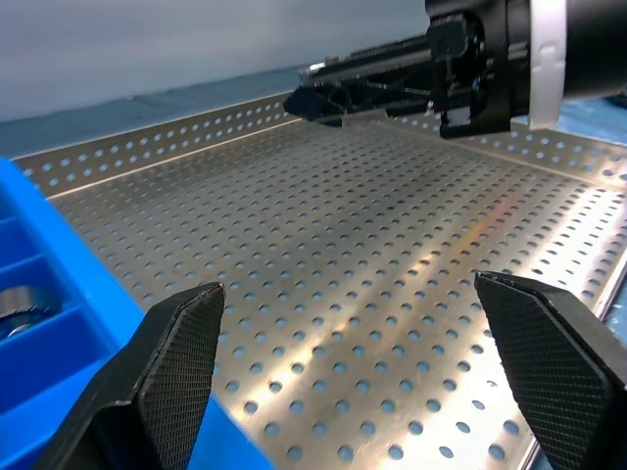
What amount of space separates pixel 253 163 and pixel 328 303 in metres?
0.238

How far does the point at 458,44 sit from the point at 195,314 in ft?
0.425

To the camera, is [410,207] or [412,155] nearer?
[410,207]

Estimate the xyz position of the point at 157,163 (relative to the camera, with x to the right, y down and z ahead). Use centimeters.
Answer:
(-17.8, -8.5, 43.5)

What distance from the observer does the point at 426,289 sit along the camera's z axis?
0.294 m

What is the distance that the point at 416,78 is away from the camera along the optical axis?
0.161 metres

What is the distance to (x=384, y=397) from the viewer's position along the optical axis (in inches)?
8.75

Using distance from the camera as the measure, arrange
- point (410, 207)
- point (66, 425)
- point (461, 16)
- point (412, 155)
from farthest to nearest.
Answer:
1. point (412, 155)
2. point (410, 207)
3. point (461, 16)
4. point (66, 425)

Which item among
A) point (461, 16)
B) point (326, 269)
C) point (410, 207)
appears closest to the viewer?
point (461, 16)

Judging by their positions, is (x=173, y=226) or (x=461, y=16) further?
(x=173, y=226)

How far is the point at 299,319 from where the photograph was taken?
26.6 centimetres

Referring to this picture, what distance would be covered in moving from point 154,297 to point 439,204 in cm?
28.1

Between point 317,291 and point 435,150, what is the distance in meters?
0.307

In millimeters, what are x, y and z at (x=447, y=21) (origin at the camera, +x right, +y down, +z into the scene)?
(48, -79, 139)

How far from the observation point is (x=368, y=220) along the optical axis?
368 mm

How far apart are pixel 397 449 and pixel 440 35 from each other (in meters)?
0.195

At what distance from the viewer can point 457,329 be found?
263 millimetres

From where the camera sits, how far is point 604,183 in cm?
41.9

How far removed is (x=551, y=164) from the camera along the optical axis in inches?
17.79

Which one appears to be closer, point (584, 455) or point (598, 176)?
point (584, 455)

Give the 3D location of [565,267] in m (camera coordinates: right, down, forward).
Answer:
(0.206, 0.025, 0.314)

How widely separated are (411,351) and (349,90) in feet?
0.539

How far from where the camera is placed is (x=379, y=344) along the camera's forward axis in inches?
9.87
